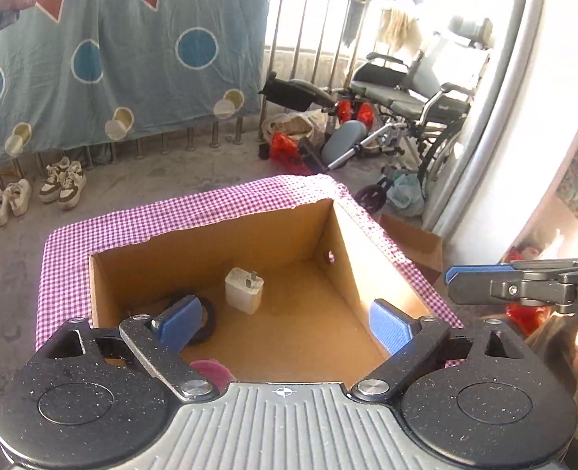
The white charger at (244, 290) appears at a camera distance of 0.325 m.
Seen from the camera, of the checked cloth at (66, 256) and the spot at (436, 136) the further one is the spot at (436, 136).
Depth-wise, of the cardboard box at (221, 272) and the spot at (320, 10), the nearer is the cardboard box at (221, 272).
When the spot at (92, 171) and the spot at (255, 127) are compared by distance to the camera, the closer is the spot at (92, 171).
